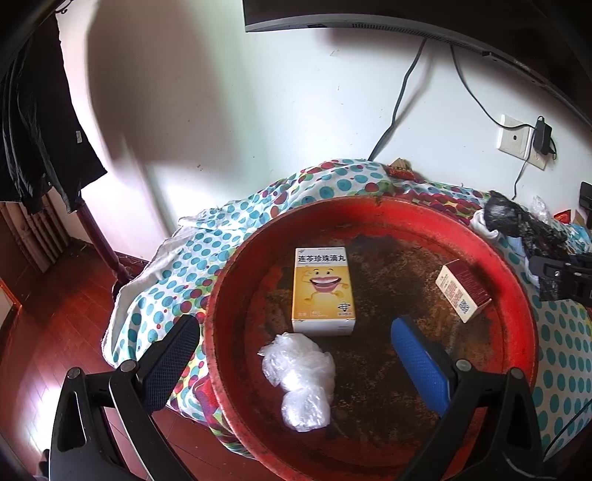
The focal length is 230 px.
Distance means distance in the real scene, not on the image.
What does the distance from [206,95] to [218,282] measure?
48.6 centimetres

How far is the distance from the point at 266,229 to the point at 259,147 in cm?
33.0

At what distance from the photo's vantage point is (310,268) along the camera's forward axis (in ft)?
0.696

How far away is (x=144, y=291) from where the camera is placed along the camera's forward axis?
389mm

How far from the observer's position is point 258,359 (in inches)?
6.94

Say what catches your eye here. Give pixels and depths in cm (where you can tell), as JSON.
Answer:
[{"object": "yellow box", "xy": [323, 292], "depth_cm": 19.0}, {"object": "tray", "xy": [518, 296]}, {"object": "red box", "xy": [464, 292], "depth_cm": 17.6}]

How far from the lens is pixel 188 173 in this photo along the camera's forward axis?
1.962 ft

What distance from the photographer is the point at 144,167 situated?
621 mm

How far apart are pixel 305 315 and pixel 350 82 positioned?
42.6 centimetres

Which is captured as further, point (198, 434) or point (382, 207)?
point (198, 434)

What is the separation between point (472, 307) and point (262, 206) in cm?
43.5

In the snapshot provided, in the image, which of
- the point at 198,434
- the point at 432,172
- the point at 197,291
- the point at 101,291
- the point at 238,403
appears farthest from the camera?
the point at 101,291

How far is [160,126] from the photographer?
50.4cm

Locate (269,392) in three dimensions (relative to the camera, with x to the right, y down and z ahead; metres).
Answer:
(-0.020, 0.111, 0.154)

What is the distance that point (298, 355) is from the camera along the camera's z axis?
0.139 meters

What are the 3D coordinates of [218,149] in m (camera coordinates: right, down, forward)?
(-0.196, -0.261, 0.522)

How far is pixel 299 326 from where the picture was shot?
17.7 cm

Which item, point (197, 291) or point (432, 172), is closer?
point (197, 291)
